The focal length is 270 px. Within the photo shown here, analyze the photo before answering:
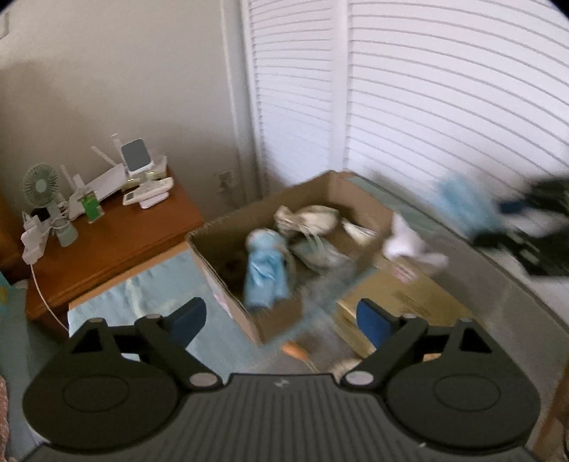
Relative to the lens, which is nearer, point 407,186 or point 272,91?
point 407,186

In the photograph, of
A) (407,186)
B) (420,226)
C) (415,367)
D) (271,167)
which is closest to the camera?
(415,367)

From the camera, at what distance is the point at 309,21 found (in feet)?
1.445

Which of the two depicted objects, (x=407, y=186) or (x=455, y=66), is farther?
(x=407, y=186)

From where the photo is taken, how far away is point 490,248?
6.90 inches

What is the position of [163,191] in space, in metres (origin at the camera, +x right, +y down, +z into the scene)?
(-0.285, -0.114, 0.594)

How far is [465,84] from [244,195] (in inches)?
36.03

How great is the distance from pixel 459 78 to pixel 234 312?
0.416 meters

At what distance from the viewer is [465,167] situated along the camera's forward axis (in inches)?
12.50

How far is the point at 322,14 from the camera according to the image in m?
0.400

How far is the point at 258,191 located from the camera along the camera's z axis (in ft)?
3.506

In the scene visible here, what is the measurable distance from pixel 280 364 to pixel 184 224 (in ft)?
1.221

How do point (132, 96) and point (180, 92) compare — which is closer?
point (132, 96)

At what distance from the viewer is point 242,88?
30.92 inches

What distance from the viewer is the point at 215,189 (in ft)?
3.215

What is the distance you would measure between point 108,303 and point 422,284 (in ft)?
1.294

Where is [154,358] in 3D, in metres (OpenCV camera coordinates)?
(-0.041, 0.039, 0.073)

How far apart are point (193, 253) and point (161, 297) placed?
94 millimetres

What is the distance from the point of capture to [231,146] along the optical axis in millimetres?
916

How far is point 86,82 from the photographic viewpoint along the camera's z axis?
49.7cm

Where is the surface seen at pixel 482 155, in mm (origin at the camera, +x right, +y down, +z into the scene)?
(287, -119, 283)

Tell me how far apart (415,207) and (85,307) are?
22.52 inches

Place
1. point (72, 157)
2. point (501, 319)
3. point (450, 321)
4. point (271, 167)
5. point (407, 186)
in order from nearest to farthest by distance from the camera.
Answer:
point (450, 321) < point (501, 319) < point (407, 186) < point (72, 157) < point (271, 167)
